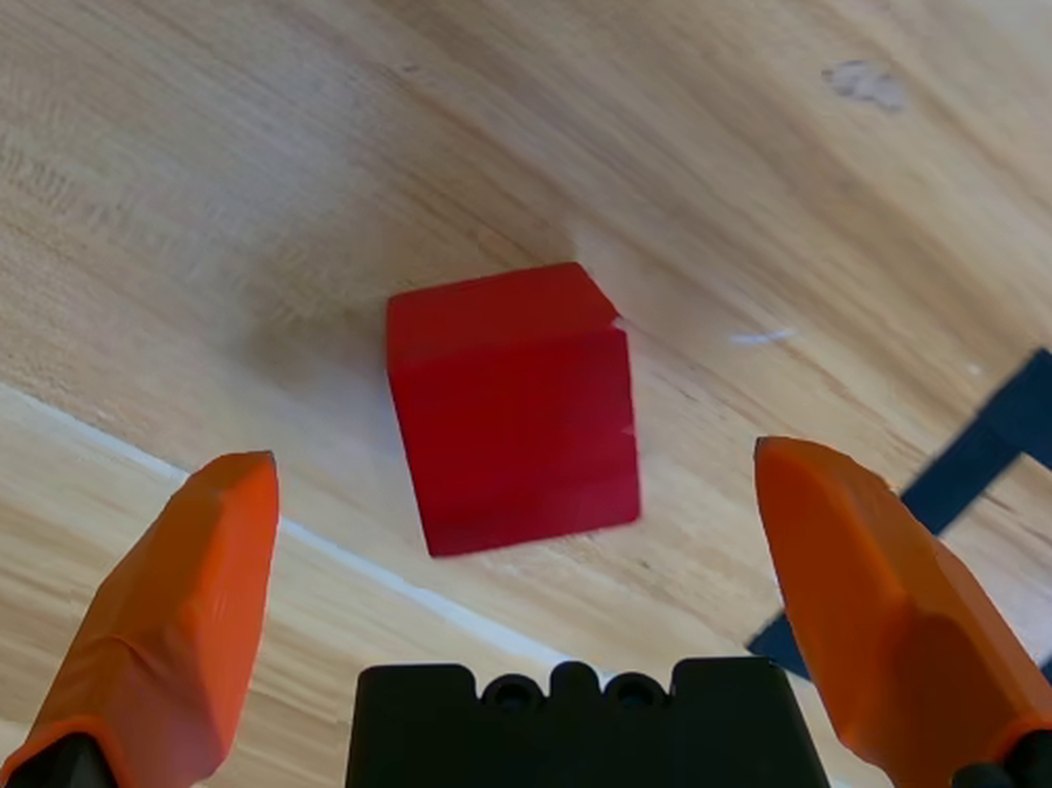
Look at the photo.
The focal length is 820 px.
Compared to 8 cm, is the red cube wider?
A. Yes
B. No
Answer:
B.
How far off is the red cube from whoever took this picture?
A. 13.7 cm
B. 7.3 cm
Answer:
A.
